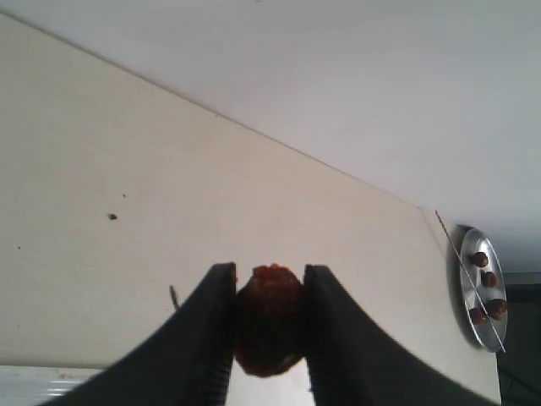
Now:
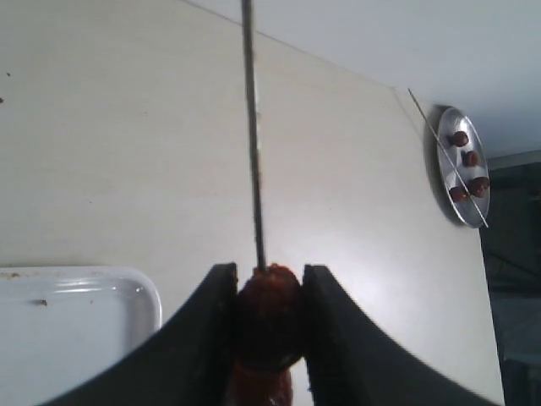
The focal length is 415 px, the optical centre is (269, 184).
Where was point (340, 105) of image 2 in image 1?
[374, 223]
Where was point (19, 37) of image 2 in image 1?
[134, 164]
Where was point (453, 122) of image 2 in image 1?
[475, 243]
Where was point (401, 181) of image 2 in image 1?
[424, 299]
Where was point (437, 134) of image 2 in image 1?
[459, 254]
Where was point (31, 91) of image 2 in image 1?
[135, 209]
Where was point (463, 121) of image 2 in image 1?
[484, 242]
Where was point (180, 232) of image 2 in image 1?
hidden
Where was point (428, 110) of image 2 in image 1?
[451, 230]
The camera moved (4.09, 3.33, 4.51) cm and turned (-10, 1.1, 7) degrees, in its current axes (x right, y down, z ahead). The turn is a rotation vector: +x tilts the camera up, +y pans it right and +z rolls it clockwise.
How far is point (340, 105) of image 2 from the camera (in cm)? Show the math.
In image 1: (374, 223)
Lens distortion: small
With the camera's turn undone = (374, 223) rotated by (10, -1.1, -7) degrees = (365, 138)
Disparity in y = 138 - 105 = 33 px
Pixels from centre = 138 - 184 = -46 px
Depth = (focal length * move down - pixels from centre * move ahead) / disparity = (415 * 3.33 - (-46) * 4.51) / 33 = (1381.95 - (-207.46)) / 33 = 1589.41 / 33 = 48.2 cm
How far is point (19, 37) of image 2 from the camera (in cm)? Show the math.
In image 1: (134, 164)
Lens distortion: small
With the camera's turn undone = (134, 164) rotated by (10, -1.1, -7) degrees = (116, 108)
Disparity in x = 116 - 19 = 97 px
Pixels from centre = 116 - 269 = -153 px
Depth = (focal length * move right - pixels from centre * move ahead) / disparity = (415 * 4.09 - (-153) * 4.51) / 97 = (1697.35 - (-690.03)) / 97 = 2387.38 / 97 = 24.6 cm
